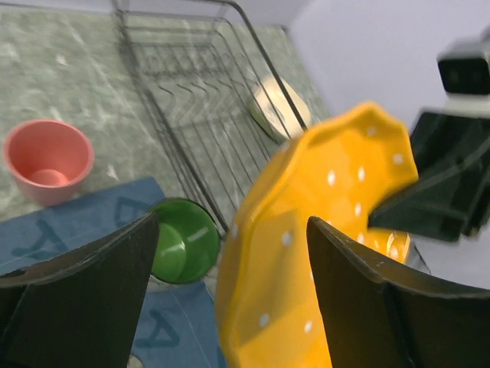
Please indicate whether the gripper jaws are to the right or left of the orange white-dotted plate at x=331, y=174 in the image.
A. right
B. left
Answer:
B
The orange white-dotted plate at x=331, y=174 needs to end up where the pink cup at x=48, y=155 is; how far left/right, up/down and forward/back should it go by the camera's axes?
A. 29.2 centimeters to the left, 3.1 centimeters up and 18.5 centimeters forward
B. 29.2 centimeters to the left, 3.1 centimeters down and 18.5 centimeters forward
C. 29.2 centimeters to the right, 3.1 centimeters up and 18.5 centimeters forward
D. 29.2 centimeters to the right, 3.1 centimeters down and 18.5 centimeters forward
Answer:
A
